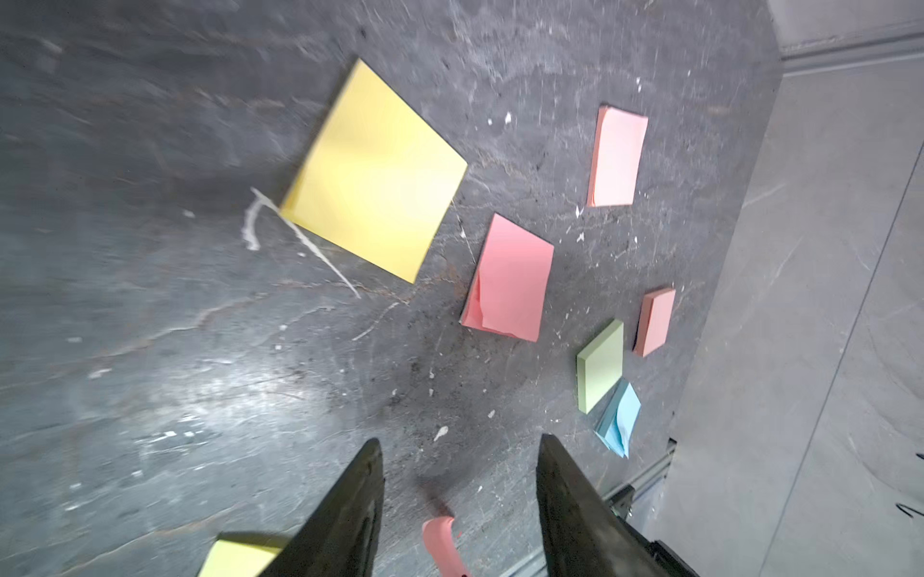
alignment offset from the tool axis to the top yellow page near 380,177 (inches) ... left by 2; up by 2
